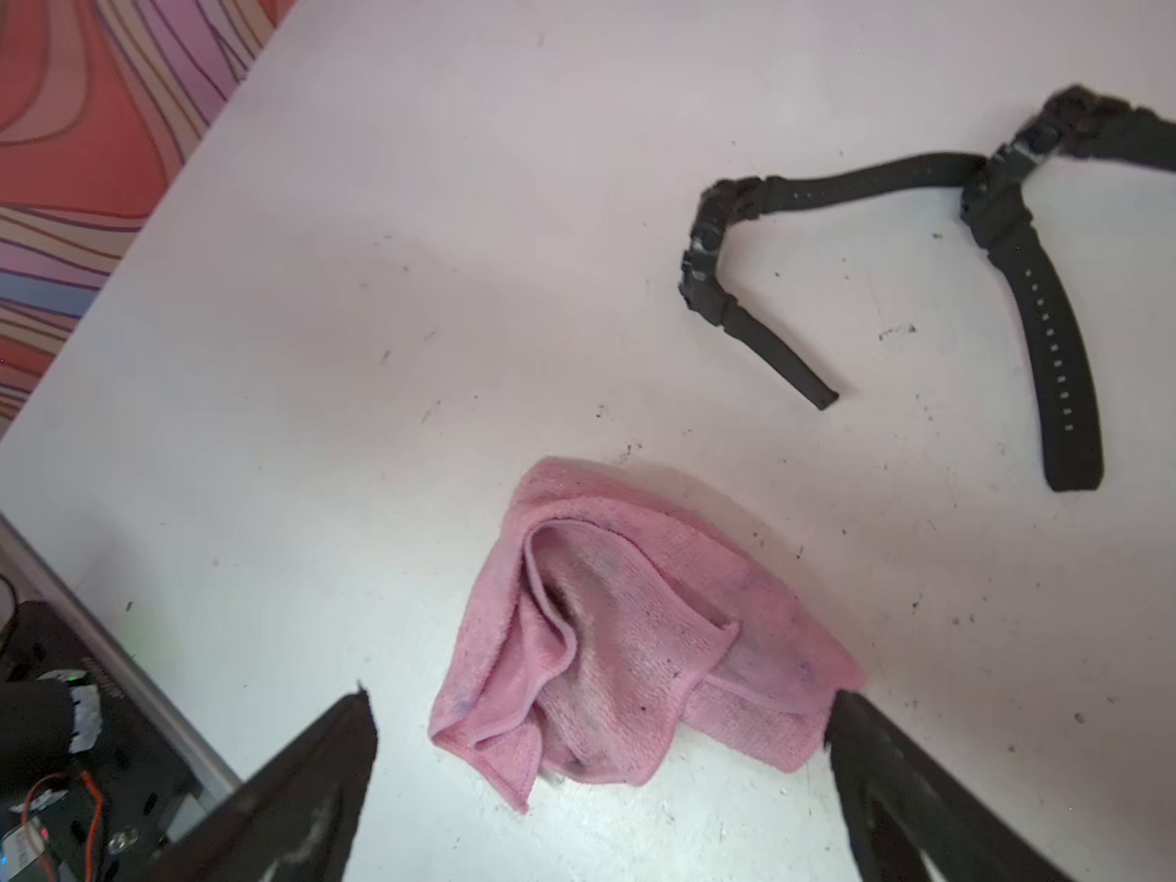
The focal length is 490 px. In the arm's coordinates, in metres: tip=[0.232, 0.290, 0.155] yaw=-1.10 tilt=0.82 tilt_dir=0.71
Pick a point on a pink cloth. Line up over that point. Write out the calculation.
Pink cloth: pixel (627, 629)
Spot straight below the gripper: (682, 667)
Offset right in the picture ≈ -0.022 m
Offset up in the picture ≈ 0.014 m
Picture right, in the arm's axes = (cos(yaw), sin(yaw)) = (cos(-1.10), sin(-1.10)) = (0.454, -0.891)
Picture up, in the arm's axes = (-sin(yaw), cos(yaw)) = (0.891, 0.454)
Move = offset right × picture right + offset up × picture up = -0.022 × (0.454, -0.891) + 0.014 × (0.891, 0.454) = (0.002, 0.026) m
Target = tip + move = (0.232, 0.290) + (0.002, 0.026) = (0.234, 0.316) m
Length of the move = √(0.002² + 0.026²) = 0.026 m
Lined up to begin with (within 0.02 m)? 0.026 ≥ 0.02, so no
